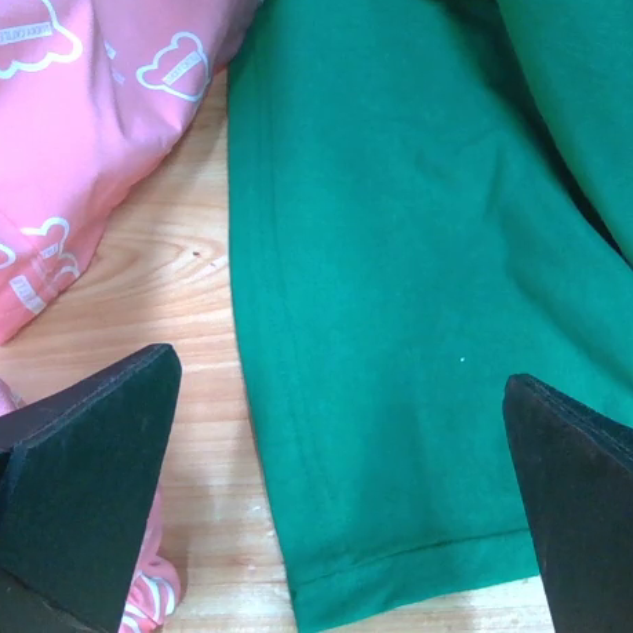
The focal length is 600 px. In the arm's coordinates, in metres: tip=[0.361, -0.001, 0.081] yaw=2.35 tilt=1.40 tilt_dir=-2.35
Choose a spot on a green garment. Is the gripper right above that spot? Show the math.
Green garment: at (457, 288)
Where the gripper would land: (348, 457)
Offset right in the image ≈ 0.042 m
Offset up in the image ≈ 0.065 m
Image right, in the arm's axes = (cos(yaw), sin(yaw)) = (cos(2.35), sin(2.35)) = (-0.703, 0.711)
Image up, in the arm's axes = (-sin(yaw), cos(yaw)) = (-0.711, -0.703)
Move = offset right · image right + offset up · image up = 0.042 · (-0.703, 0.711) + 0.065 · (-0.711, -0.703) = (-0.076, -0.016) m
New position = tip + move = (0.361, -0.001) + (-0.076, -0.016) = (0.285, -0.017) m
Length of the move = √((-0.076)² + (-0.016)²) = 0.078 m
Lined up (within 0.02 m)? 0.078 ≥ 0.02, so no
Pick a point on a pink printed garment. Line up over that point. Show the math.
Pink printed garment: at (17, 123)
Where the gripper would land: (348, 457)
Offset right in the image ≈ -0.102 m
Offset up in the image ≈ 0.085 m
Image right, in the arm's axes = (cos(yaw), sin(yaw)) = (cos(2.35), sin(2.35)) = (-0.703, 0.711)
Image up, in the arm's axes = (-sin(yaw), cos(yaw)) = (-0.711, -0.703)
Move = offset right · image right + offset up · image up = -0.102 · (-0.703, 0.711) + 0.085 · (-0.711, -0.703) = (0.011, -0.132) m
New position = tip + move = (0.361, -0.001) + (0.011, -0.132) = (0.372, -0.133) m
Length of the move = √(0.011² + (-0.132)²) = 0.132 m
Lined up before moving (within 0.02 m)? 0.132 ≥ 0.02, so no
